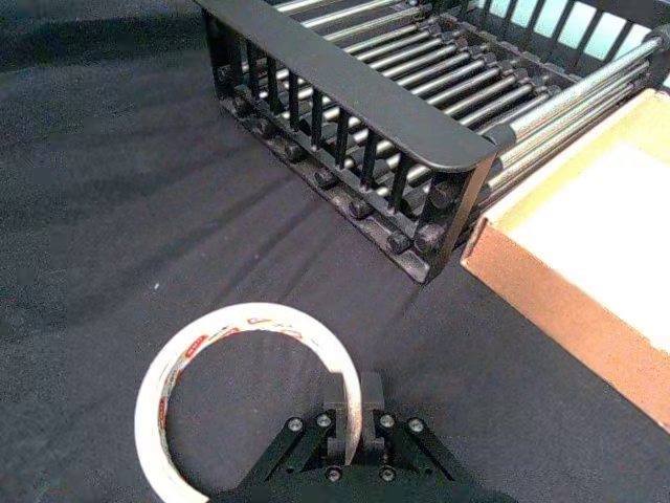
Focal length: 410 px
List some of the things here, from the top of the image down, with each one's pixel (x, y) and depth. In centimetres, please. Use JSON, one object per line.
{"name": "black metal dish rack", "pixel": [411, 118], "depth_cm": 16.6}
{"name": "cardboard box", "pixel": [580, 248], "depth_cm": 24.5}

